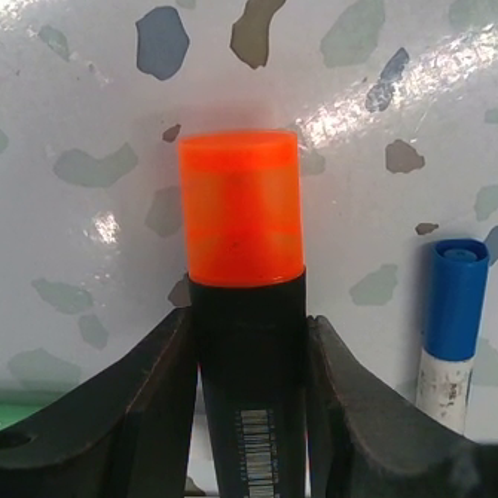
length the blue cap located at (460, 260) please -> It comes to about 1.3 in.
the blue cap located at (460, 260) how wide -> Close to 0.5 in.
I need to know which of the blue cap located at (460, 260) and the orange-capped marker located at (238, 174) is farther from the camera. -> The blue cap is deeper.
